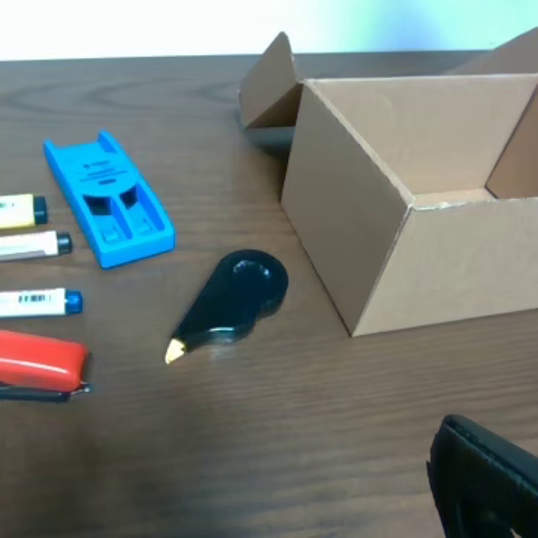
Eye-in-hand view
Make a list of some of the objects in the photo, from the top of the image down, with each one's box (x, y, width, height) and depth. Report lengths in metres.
blue plastic tool: [43, 132, 132, 137]; 0.329 m
black teardrop-shaped object: [166, 250, 122, 113]; 0.295 m

